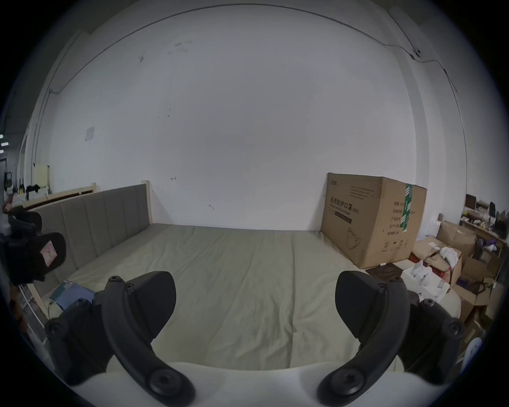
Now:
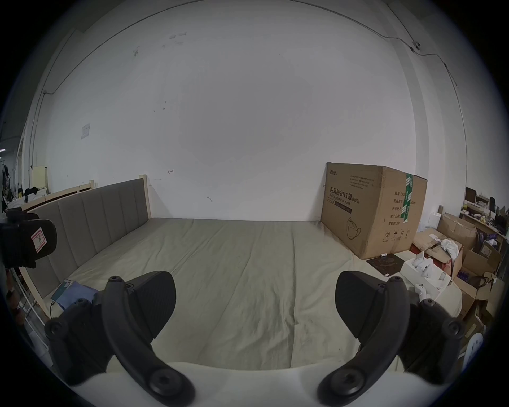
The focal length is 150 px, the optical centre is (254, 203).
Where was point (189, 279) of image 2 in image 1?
[189, 285]
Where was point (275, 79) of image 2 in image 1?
[278, 89]
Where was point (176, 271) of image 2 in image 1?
[177, 277]
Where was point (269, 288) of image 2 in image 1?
[268, 296]
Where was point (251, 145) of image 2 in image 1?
[253, 155]
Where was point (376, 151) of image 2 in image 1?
[377, 162]
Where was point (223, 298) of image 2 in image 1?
[223, 305]
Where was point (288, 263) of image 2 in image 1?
[288, 272]
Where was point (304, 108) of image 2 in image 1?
[306, 119]
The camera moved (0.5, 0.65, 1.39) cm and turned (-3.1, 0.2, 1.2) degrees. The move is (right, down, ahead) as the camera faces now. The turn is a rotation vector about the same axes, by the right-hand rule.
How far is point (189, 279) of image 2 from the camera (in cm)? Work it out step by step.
Same point in image 1: (189, 285)
Lens distortion: too large to triangulate
Estimated depth ~ 50.9 cm
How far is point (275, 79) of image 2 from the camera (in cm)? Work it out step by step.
Same point in image 1: (278, 89)
Lens distortion: too large to triangulate
Estimated depth ~ 90.7 cm
